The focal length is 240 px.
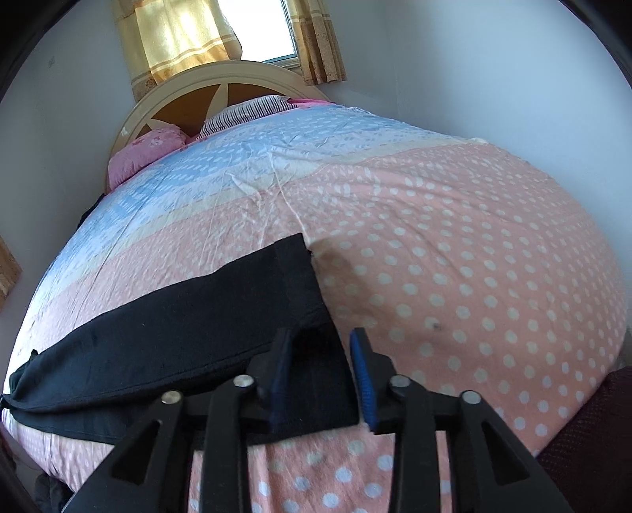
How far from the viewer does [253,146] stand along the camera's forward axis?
2.098 ft

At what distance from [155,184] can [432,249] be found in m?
0.903

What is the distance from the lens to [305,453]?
0.115m

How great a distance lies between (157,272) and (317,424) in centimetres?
27.8

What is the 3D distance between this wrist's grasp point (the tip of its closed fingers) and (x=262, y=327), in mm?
35

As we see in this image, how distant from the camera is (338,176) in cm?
34.3

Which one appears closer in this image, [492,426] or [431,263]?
[492,426]

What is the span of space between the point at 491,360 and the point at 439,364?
0.038 metres

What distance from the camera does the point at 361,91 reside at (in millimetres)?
1525

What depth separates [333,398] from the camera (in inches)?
4.37

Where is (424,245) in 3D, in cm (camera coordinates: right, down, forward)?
(9.1, -2.2, 19.4)

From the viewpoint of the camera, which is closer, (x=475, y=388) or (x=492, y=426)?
(x=492, y=426)

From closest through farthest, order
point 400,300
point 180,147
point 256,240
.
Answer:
point 400,300, point 256,240, point 180,147

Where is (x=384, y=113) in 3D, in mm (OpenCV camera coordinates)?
(556, -1327, 1670)

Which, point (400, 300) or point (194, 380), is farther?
point (400, 300)

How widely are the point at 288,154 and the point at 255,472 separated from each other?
0.552m

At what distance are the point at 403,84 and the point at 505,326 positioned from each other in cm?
203.5

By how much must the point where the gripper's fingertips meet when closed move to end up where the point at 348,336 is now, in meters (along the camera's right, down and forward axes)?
(0.019, 0.007, 0.026)

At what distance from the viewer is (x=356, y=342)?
0.327ft

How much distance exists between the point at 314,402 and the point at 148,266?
12.44 inches

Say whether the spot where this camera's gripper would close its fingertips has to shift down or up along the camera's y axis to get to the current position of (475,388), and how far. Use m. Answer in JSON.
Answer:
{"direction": "down", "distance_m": 0.035}

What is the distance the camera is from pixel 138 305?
187 millimetres

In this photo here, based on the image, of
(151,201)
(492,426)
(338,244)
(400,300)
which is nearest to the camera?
(492,426)

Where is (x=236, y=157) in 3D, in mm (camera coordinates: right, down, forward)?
(-228, -318, 599)

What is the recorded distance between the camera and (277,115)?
1.067 m

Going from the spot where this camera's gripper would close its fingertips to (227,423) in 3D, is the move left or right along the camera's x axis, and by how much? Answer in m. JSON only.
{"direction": "left", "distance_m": 0.026}

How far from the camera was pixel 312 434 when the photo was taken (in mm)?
122
